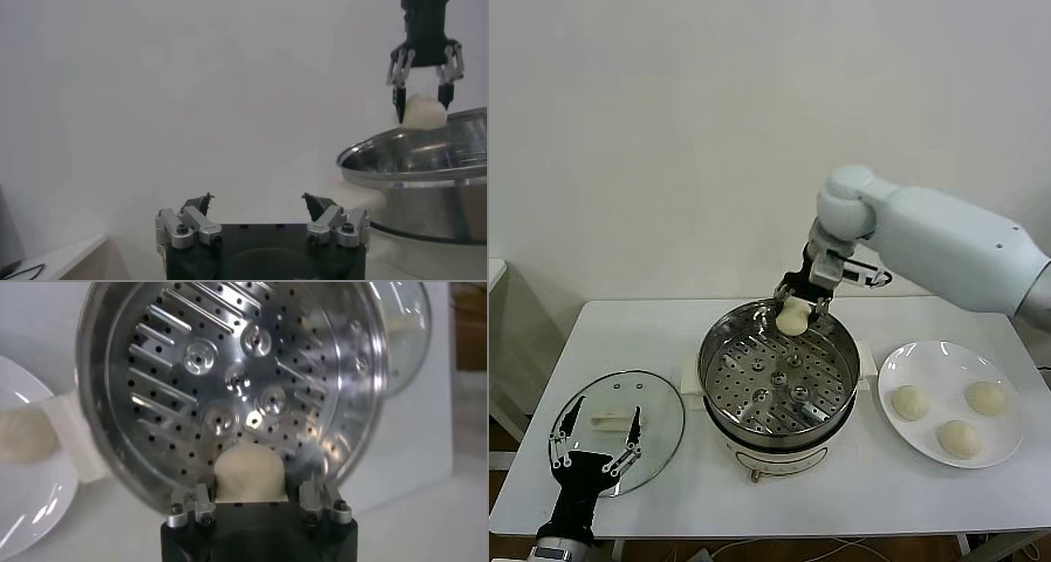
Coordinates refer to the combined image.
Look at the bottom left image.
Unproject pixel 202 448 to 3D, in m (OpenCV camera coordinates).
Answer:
(-0.052, 0.026, 0.302)

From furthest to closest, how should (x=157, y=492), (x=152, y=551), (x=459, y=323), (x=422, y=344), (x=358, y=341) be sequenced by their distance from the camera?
1. (x=459, y=323)
2. (x=422, y=344)
3. (x=152, y=551)
4. (x=358, y=341)
5. (x=157, y=492)

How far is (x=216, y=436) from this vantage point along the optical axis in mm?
305

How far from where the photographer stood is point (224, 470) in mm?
230

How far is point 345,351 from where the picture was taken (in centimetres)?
31.3

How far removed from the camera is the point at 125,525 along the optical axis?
432mm

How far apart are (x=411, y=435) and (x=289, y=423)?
0.43 m

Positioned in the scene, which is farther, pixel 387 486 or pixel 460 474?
pixel 460 474

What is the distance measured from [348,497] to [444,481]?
0.31m

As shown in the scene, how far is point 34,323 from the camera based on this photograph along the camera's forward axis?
1.167 feet

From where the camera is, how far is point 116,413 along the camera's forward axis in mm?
269

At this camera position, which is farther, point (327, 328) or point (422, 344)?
point (422, 344)

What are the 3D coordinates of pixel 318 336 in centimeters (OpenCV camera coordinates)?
(9.5, -11.7, 32.4)

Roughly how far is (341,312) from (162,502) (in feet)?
0.92

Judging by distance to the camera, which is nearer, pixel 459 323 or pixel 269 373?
pixel 269 373

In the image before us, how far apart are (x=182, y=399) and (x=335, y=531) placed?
0.21 m

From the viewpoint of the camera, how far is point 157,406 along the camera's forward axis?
281 mm

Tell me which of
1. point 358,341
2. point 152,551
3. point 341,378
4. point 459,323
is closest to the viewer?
point 358,341

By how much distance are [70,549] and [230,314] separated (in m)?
0.45

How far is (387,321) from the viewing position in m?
0.44

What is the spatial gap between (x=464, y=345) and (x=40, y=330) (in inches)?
64.29

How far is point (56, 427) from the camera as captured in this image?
0.710 feet

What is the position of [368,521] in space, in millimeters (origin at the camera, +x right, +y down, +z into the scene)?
(293, 226, 591)
